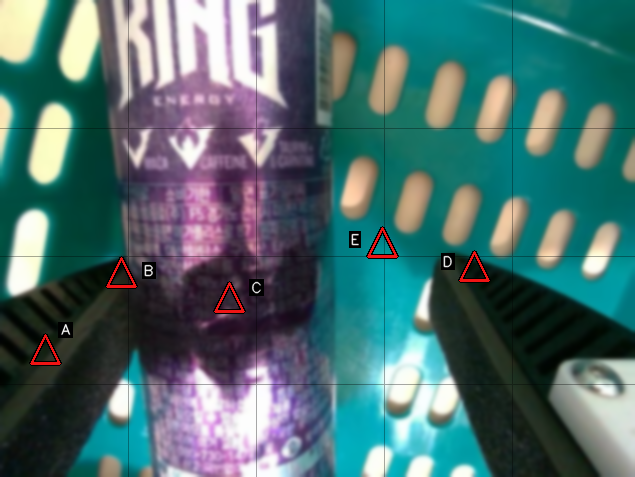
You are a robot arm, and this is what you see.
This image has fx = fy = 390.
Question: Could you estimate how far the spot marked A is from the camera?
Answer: 77 millimeters

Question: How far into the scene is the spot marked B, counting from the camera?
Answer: 106 millimeters

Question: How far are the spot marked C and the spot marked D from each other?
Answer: 68 millimeters

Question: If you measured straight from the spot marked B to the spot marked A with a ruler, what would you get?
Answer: 31 millimeters

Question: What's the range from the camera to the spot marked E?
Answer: 138 millimeters

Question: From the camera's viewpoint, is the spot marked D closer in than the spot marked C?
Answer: no

